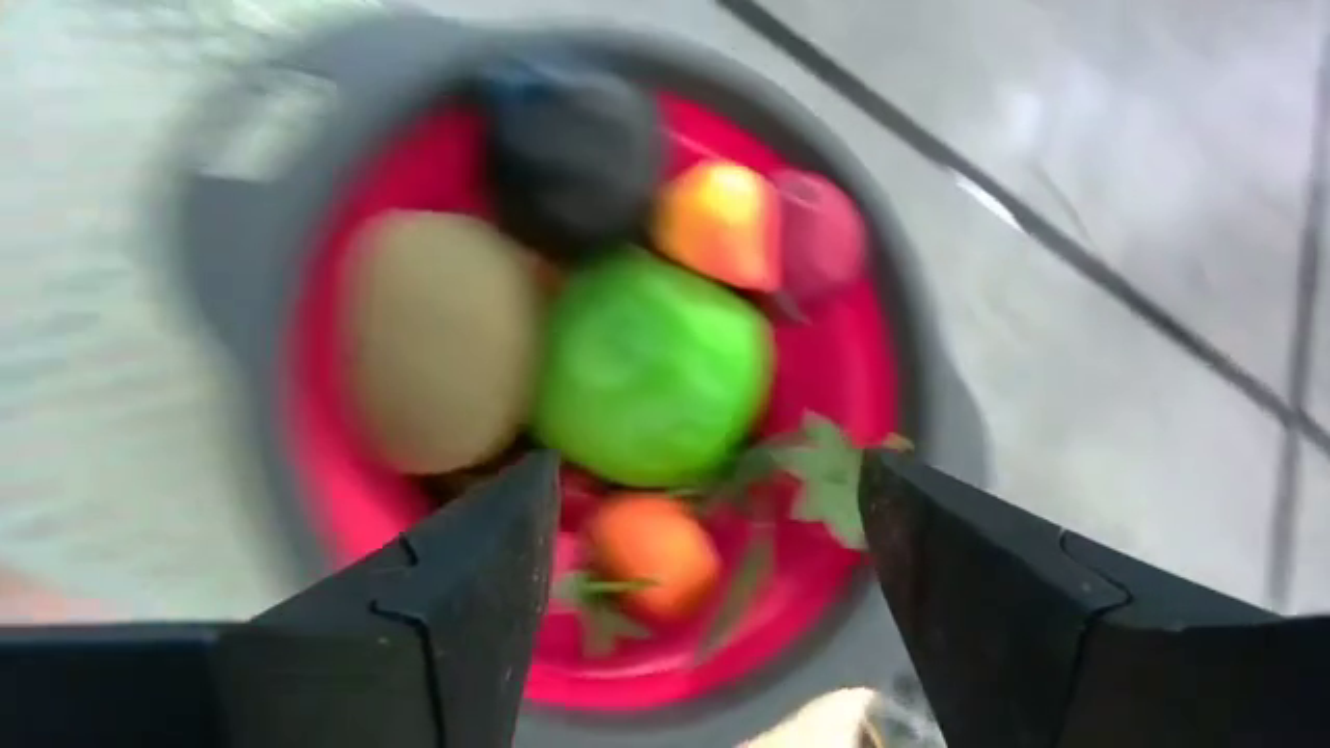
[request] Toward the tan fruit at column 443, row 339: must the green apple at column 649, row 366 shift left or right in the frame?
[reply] left
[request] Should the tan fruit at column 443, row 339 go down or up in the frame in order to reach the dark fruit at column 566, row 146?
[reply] up
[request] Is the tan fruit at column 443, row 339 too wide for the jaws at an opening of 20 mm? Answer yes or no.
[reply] yes
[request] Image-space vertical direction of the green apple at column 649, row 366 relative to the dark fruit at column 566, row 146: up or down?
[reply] down
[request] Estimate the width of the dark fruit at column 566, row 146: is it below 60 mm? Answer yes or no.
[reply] yes
